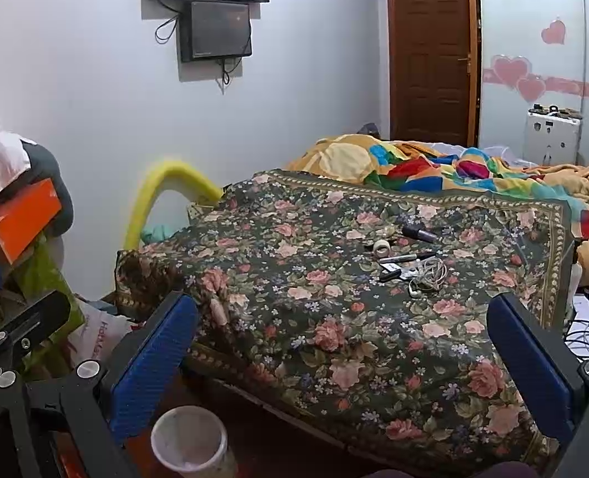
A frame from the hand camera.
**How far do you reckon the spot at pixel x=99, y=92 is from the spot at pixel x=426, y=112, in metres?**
2.708

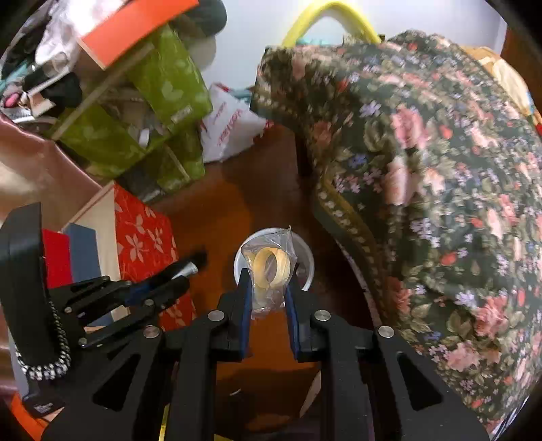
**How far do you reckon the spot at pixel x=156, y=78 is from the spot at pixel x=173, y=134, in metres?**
0.183

